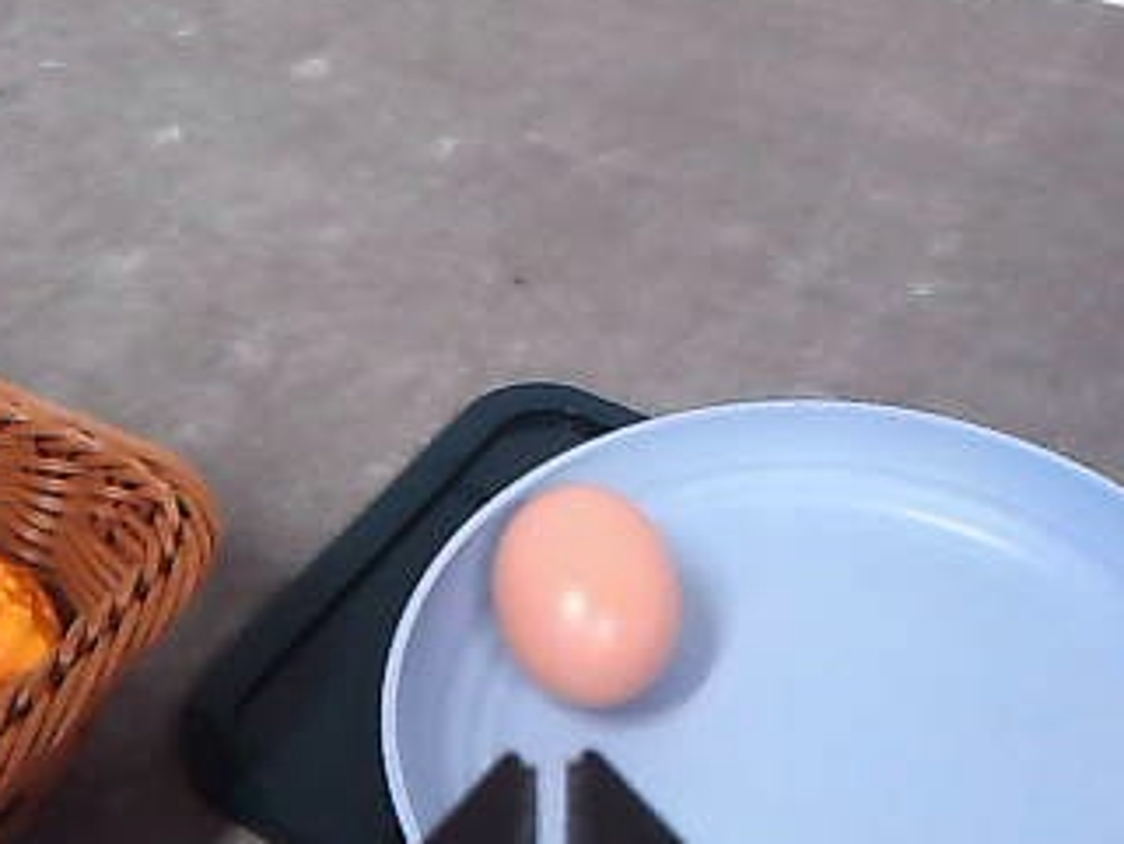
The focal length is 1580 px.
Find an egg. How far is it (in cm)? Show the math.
Pixel: (590, 600)
Opposite edges: (511, 518), (664, 671)
Size in the image = sqrt((664 - 511)^2 + (671 - 518)^2) = 216 px
Actual size ≈ 4.9 cm
Depth = focal length * actual size / size in the image = 1580 * 4.9 / 216 = 35.8 cm
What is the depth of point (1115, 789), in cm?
35.0
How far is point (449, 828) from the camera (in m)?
0.109
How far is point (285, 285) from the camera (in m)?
0.514
